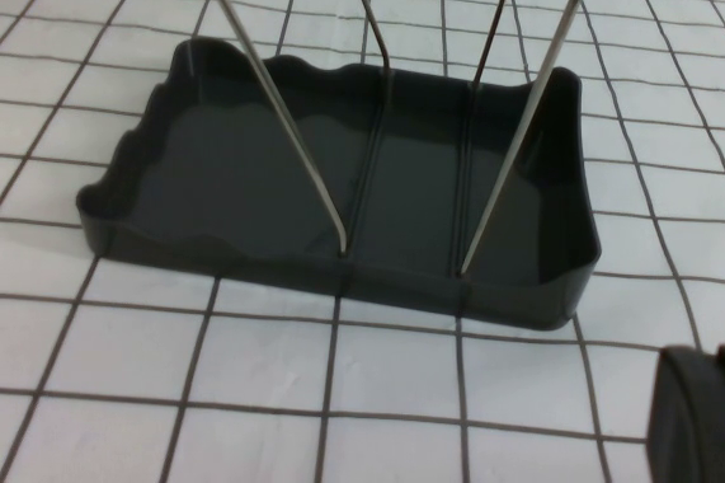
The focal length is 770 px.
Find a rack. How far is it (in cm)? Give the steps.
Location: (255, 165)
Opposite edges: (150, 100), (579, 100)
Size in the image = 579 - 150 = 429 px
Physical size ≈ 22.4 cm
Distance = focal length * physical size / size in the image = 770 * 22.4 / 429 = 40.2 cm
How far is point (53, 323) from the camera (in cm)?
29.2
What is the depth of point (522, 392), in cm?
29.7
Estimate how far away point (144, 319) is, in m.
0.30
